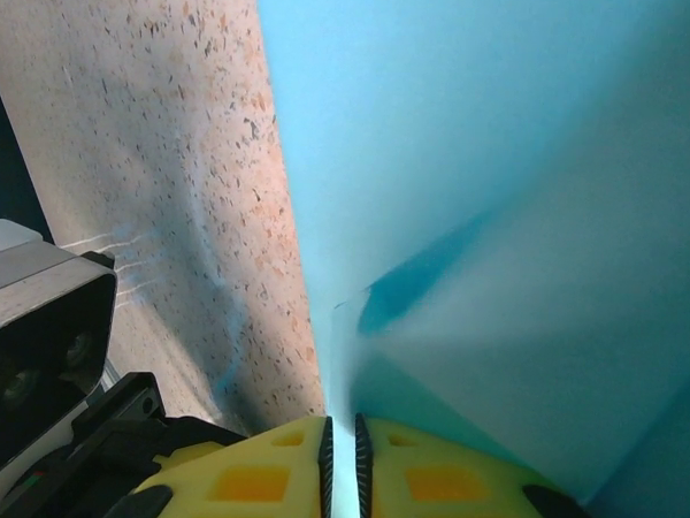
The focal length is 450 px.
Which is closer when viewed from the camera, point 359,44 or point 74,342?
point 359,44

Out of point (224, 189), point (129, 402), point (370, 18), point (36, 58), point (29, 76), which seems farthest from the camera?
point (29, 76)

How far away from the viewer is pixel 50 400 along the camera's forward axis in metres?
0.12

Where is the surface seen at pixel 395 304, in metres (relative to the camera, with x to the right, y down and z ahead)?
(0.009, 0.008, 0.077)

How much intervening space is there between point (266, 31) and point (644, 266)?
71 millimetres

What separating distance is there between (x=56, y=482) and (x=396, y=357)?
107 millimetres

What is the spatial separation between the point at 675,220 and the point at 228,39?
0.279 ft

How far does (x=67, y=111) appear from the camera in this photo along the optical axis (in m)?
0.23

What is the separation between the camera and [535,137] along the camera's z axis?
5.0 centimetres

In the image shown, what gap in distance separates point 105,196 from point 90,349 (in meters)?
0.13

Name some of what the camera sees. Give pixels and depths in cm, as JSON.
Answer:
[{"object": "table", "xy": [165, 164], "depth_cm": 14.5}, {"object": "paper", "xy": [485, 164], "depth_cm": 5.6}]

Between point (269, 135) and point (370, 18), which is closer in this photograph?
point (370, 18)

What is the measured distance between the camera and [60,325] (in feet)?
0.36

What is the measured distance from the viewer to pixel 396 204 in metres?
0.07

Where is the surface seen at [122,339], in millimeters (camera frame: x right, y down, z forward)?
(-178, 64, 354)

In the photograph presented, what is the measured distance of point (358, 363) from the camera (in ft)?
0.30

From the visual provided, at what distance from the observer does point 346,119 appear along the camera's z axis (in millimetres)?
72

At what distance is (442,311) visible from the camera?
0.07m
